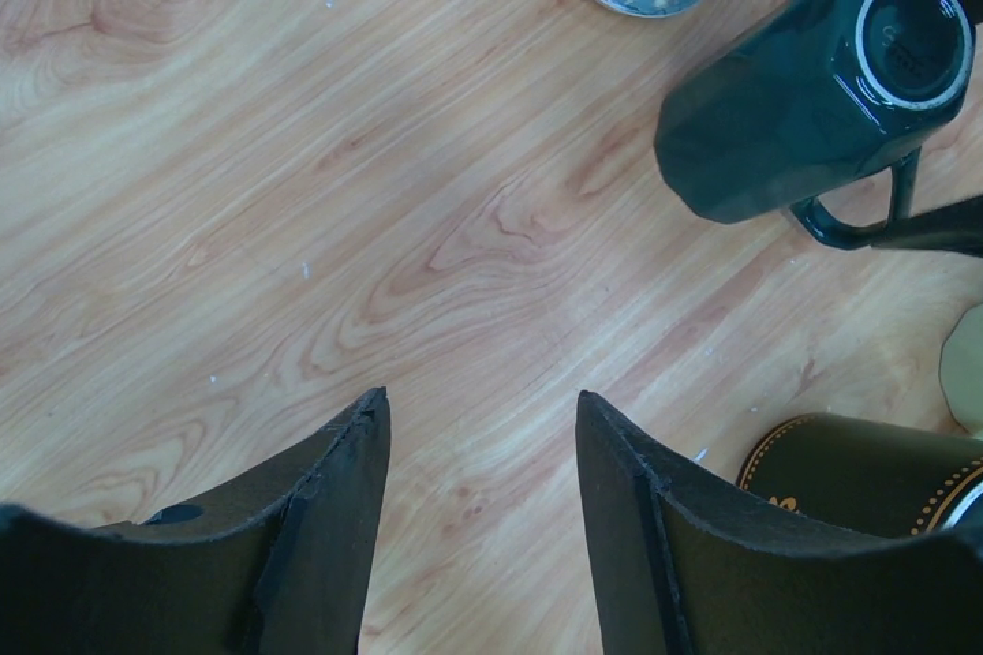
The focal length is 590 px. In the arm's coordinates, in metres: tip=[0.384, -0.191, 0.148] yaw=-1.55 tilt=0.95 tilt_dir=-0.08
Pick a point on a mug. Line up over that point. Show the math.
Mug: at (811, 109)
Where the gripper would land: (443, 382)
Error right in the picture ≈ 0.125 m
Error up in the picture ≈ 0.102 m
Picture right, in the arm's axes = (cos(yaw), sin(yaw)) = (cos(-1.55), sin(-1.55)) = (0.021, -1.000)
Picture up, in the arm's axes = (-sin(yaw), cos(yaw)) = (1.000, 0.021)
Move = error right × picture right + error up × picture up = 0.125 × (0.021, -1.000) + 0.102 × (1.000, 0.021) = (0.105, -0.123) m
Goal = tip + move = (0.384, -0.191) + (0.105, -0.123) = (0.489, -0.314) m
Length of the move = √(0.105² + (-0.123)²) = 0.162 m
Lined up to begin with (within 0.02 m)? 0.162 ≥ 0.02, so no
